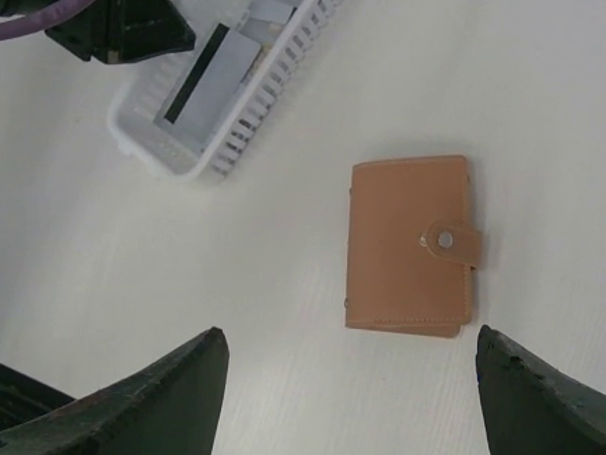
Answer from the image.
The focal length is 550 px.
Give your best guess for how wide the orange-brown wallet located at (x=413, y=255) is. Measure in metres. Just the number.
0.08
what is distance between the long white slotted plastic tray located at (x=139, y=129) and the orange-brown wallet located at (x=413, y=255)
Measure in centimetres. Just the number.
24
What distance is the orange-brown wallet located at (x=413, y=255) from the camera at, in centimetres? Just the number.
34
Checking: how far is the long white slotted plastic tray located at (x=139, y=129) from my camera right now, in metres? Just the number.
0.42
